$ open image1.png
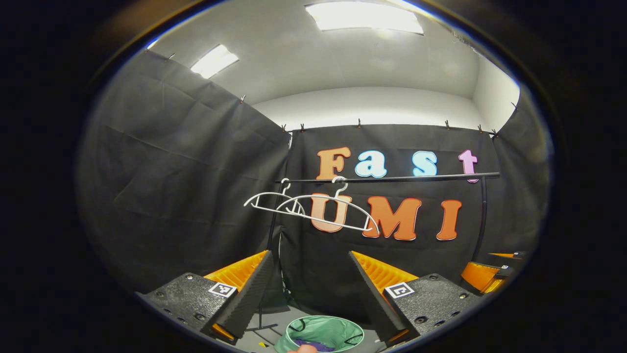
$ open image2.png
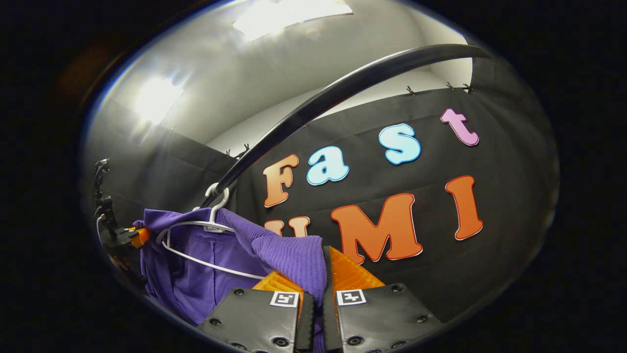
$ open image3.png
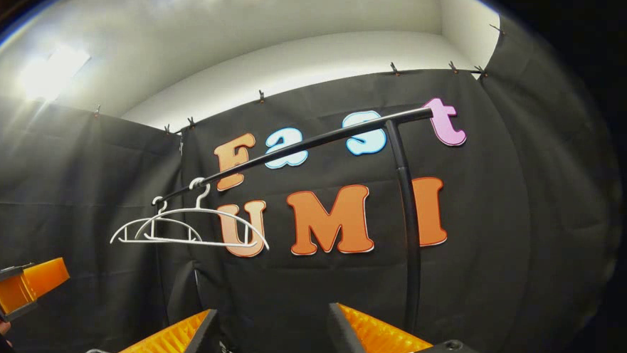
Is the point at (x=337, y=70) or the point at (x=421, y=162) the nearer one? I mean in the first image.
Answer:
point at (x=421, y=162)
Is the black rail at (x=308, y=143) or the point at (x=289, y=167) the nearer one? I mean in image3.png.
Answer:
black rail at (x=308, y=143)
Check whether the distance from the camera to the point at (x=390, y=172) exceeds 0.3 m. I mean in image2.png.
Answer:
yes
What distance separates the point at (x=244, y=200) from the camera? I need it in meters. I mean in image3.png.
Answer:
1.159
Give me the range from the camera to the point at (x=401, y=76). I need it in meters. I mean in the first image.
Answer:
1.543
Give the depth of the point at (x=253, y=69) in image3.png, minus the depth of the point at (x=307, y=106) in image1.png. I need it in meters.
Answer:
-0.432
